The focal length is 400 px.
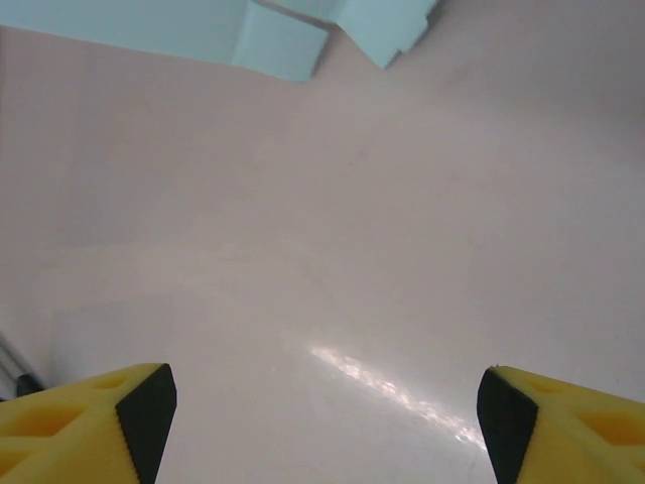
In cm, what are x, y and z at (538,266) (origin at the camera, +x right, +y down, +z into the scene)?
(10.0, 1.1, 18.0)

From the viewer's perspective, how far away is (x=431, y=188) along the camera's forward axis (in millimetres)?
206

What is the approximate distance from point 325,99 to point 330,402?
18.8cm

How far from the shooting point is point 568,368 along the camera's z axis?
0.17 metres

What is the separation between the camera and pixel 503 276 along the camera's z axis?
7.43 inches

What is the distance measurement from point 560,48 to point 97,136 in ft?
1.28

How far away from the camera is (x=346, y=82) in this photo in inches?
9.13

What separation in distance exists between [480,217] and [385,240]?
5.2 cm

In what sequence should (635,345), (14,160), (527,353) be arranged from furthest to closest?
(14,160), (527,353), (635,345)

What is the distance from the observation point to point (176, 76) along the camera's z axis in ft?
1.04

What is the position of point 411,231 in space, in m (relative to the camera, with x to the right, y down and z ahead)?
(0.049, -0.006, 0.214)

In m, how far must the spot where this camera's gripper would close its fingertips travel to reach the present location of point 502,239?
0.13

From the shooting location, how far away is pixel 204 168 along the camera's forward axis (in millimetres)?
303

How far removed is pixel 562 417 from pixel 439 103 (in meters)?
0.17

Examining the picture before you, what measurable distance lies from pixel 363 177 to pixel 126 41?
134 millimetres

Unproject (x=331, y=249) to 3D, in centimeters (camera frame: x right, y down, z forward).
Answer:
(0.6, 0.5, 24.3)

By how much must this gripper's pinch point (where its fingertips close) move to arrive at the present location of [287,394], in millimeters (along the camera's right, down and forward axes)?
(-24, 70, 173)

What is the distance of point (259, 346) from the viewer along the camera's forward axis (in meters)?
0.28

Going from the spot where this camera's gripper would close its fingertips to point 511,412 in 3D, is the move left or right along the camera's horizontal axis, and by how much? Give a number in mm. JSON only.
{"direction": "right", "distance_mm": 37}

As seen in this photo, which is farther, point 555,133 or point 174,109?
point 174,109

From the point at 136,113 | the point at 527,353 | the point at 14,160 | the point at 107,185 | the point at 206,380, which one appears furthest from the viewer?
the point at 14,160

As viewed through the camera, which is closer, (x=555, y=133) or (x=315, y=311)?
(x=555, y=133)

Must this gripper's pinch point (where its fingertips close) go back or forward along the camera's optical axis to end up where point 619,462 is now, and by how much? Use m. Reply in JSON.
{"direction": "back", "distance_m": 0.039}

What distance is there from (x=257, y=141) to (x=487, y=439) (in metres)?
0.23

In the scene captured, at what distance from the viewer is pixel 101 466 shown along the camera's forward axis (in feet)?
0.21

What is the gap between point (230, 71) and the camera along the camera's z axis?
28.3 centimetres

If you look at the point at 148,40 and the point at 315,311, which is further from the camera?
the point at 315,311
